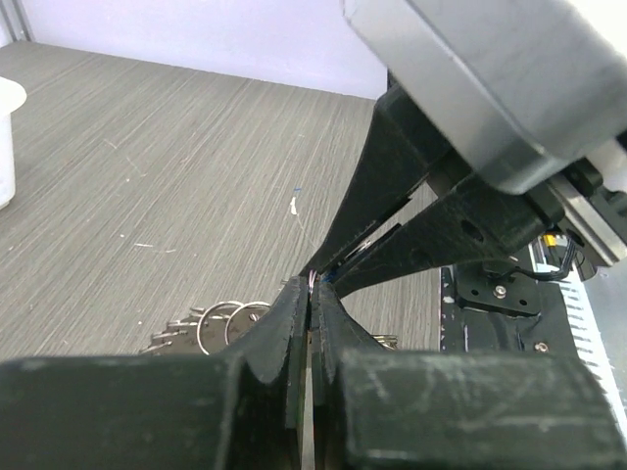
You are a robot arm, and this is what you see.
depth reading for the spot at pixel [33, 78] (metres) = 0.606
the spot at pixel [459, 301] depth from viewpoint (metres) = 0.354
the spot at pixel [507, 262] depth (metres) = 0.379
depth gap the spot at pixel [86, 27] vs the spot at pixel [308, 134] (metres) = 0.148
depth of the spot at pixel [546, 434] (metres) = 0.030
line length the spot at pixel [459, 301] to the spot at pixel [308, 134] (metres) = 0.296
